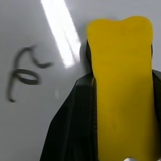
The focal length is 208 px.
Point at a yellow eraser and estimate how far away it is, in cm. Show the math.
Pixel: (122, 87)
Opposite edges: (119, 20), (127, 157)
Size in the image = sqrt((127 - 119)^2 + (157 - 20)^2) = 137 px
Physical size: about 6.1 cm
Distance from the camera = focal length * physical size / size in the image = 208 * 6.1 / 137 = 9.3 cm
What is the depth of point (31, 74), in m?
0.11
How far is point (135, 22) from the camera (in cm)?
10.1
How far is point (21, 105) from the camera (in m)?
0.10
